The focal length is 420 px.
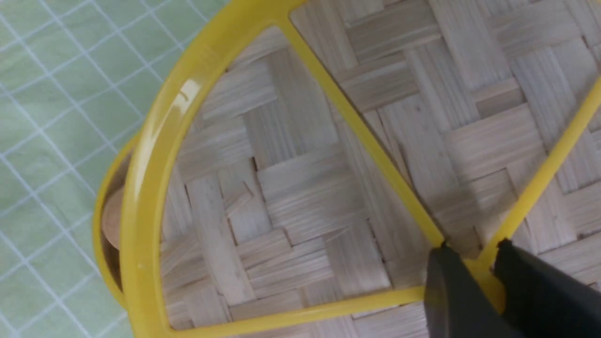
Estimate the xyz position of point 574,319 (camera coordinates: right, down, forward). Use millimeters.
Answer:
(55, 30, 87)

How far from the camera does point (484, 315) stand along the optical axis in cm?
9.0

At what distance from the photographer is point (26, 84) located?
38.9 cm

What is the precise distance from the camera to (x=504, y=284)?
0.111 meters

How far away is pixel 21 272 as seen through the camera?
0.345 m

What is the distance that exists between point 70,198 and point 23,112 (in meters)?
0.092

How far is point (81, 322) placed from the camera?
1.127ft

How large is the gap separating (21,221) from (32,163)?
0.051 m

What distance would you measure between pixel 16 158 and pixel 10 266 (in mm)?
92

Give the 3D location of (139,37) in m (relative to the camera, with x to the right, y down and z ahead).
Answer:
(-0.161, -0.133, 0.424)

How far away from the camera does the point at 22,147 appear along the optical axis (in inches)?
14.66

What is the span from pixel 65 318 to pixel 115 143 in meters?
0.151

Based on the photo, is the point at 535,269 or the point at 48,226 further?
the point at 48,226

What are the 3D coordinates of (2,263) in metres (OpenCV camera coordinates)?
(-0.241, 0.074, 0.344)

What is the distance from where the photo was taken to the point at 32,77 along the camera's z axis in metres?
0.392

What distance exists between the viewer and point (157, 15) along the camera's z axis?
0.435 m

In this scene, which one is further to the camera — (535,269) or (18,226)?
(18,226)

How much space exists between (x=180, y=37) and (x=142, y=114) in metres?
0.092

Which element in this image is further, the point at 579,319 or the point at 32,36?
the point at 32,36

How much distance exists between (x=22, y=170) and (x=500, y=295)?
15.31 inches

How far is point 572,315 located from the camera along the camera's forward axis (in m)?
0.087
